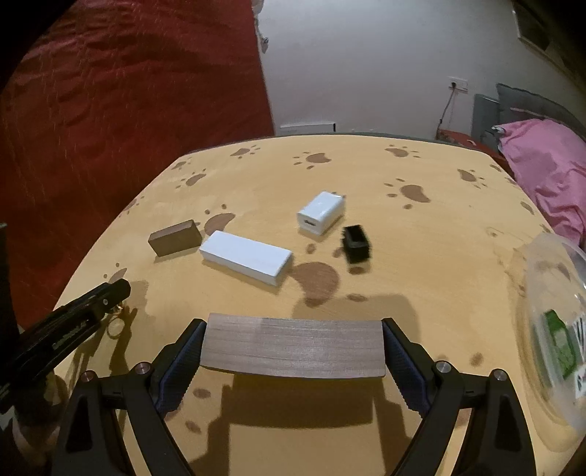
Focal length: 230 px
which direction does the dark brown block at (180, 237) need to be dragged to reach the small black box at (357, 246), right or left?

right

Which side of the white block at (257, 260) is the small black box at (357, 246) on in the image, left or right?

right

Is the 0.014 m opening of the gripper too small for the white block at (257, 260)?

yes

